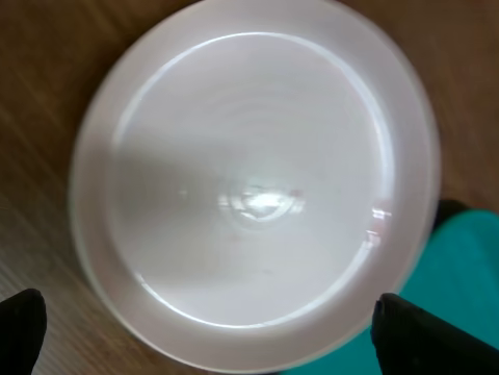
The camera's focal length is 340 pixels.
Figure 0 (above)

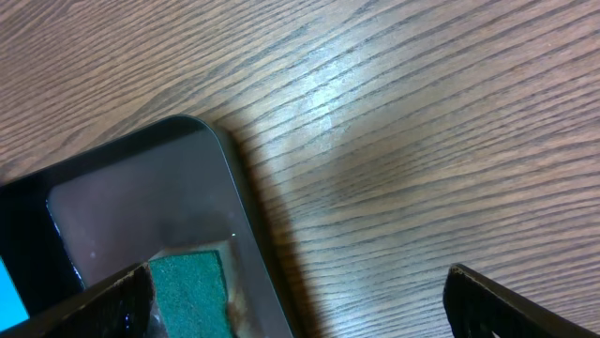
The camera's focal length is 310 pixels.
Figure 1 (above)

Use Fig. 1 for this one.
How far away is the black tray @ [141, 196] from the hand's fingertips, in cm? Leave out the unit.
18.2
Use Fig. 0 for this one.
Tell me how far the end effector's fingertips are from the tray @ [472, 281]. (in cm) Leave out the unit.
25.9
